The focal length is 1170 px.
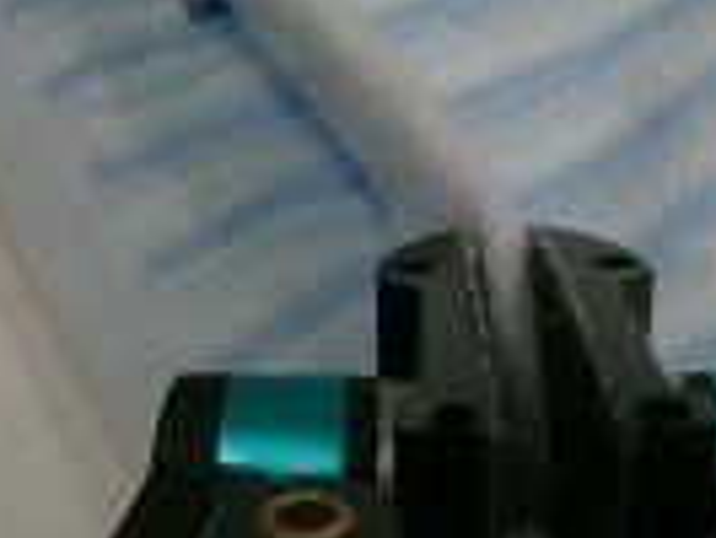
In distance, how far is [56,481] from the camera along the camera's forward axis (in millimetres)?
139

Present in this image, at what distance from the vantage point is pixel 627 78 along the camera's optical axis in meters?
0.173

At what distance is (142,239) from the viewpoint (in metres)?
0.159

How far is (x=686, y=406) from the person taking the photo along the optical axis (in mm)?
76

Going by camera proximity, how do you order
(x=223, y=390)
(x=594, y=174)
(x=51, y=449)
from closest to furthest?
(x=223, y=390)
(x=51, y=449)
(x=594, y=174)

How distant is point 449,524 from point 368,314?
67 millimetres

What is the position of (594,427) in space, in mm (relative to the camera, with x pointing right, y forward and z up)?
(17, 81, -11)

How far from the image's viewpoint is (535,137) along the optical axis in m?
0.167

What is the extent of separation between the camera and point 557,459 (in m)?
0.092

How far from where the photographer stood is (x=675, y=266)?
153 millimetres

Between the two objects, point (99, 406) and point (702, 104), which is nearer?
point (99, 406)

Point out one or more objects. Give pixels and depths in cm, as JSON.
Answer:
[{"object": "folded hem", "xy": [427, 174], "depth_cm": 12.8}]

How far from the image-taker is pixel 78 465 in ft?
0.460

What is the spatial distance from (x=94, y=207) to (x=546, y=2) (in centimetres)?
7.6

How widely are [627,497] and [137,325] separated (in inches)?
3.52

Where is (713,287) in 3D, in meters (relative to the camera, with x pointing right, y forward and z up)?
(0.046, 0.151, -0.002)

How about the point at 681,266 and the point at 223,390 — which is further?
the point at 681,266

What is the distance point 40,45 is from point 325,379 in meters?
0.112
